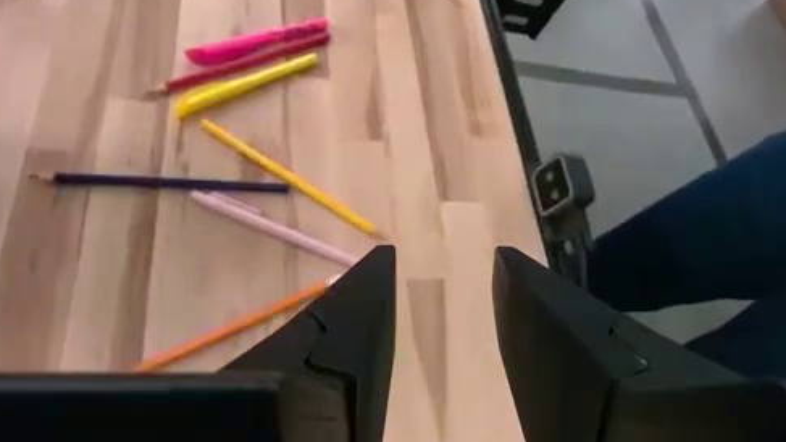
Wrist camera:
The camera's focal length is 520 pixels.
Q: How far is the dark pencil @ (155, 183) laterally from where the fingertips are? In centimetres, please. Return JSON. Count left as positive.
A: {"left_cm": 19.4}
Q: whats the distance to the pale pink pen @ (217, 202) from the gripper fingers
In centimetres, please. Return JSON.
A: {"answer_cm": 31.7}
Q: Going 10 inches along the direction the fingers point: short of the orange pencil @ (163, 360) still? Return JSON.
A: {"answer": false}
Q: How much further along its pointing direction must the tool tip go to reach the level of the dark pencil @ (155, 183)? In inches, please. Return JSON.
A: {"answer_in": 10.3}
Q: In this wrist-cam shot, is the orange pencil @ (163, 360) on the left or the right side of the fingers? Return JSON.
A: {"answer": "left"}
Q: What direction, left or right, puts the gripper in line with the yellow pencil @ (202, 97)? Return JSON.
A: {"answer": "left"}
